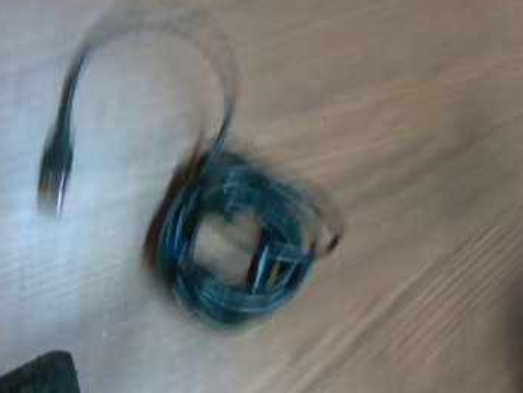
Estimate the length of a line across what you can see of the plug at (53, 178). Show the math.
Actual span ≈ 4.9 cm
Edges: (48, 210), (62, 125)
Apparent span = √((62 − 48)² + (210 − 125)²) = 86 px
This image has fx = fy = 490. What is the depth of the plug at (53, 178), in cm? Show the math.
Depth = focal length × actual span ÷ apparent span = 490 × 4.9 ÷ 86 = 27.9 cm
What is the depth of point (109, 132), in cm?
29.7
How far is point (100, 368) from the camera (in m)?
0.283
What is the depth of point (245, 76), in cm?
35.4
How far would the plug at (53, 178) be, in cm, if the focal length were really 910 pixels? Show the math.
Depth = focal length × actual span ÷ apparent span = 910 × 4.9 ÷ 86 = 51.8 cm
